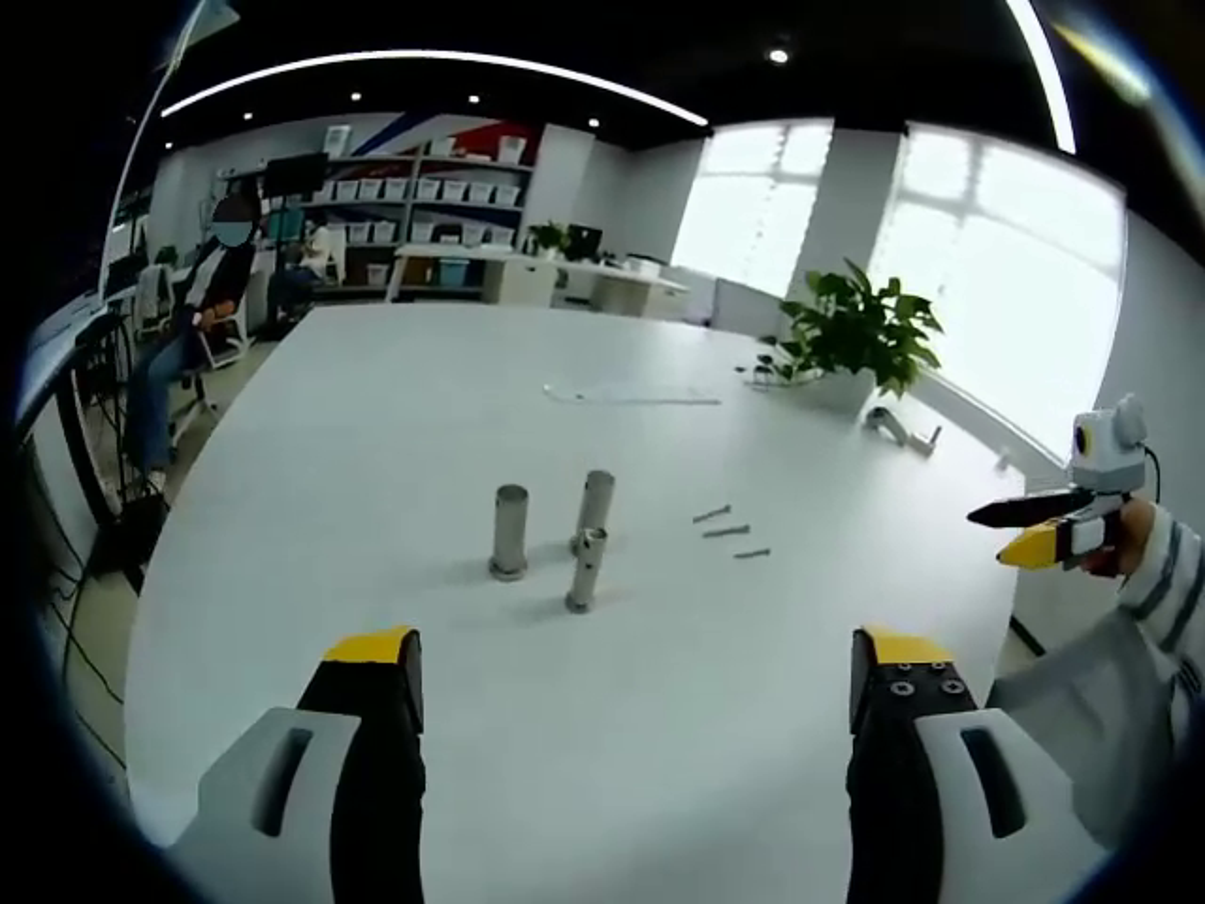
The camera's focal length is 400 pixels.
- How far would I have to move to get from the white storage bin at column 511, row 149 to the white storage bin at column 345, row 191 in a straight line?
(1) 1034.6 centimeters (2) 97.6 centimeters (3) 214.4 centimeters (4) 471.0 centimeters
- 3
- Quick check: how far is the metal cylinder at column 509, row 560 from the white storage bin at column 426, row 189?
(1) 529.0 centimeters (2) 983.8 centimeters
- 1
